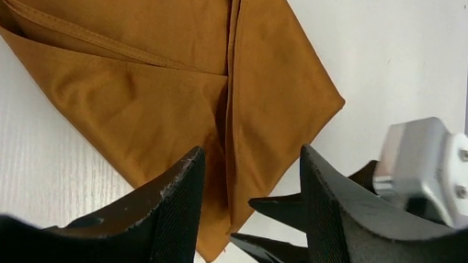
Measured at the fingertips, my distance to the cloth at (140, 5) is 18.7 centimeters.
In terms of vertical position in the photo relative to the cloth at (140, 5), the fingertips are further down.
